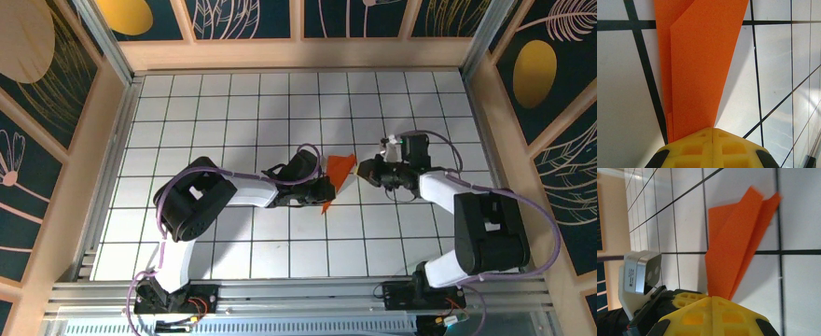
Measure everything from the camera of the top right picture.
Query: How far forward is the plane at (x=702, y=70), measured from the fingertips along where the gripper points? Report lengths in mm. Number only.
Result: 9
